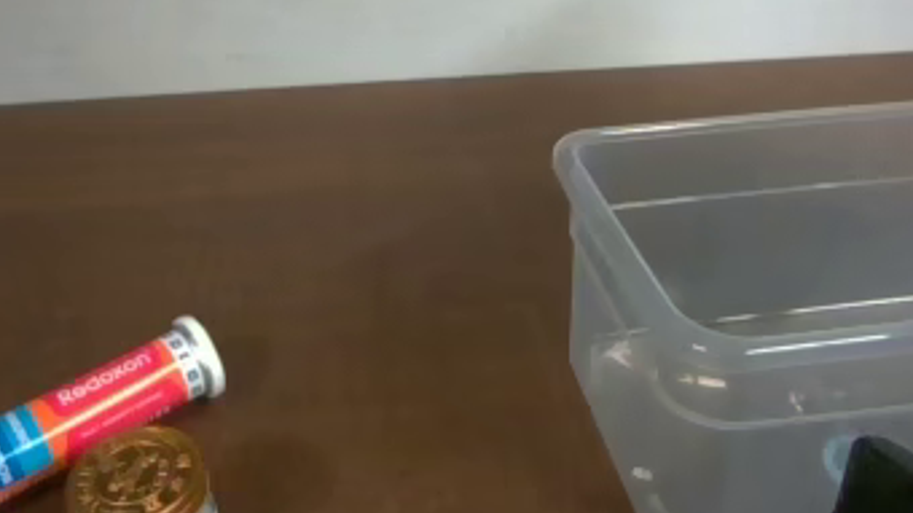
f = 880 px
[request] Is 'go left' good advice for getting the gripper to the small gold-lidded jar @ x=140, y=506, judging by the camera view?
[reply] yes
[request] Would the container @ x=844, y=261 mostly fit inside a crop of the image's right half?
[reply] yes
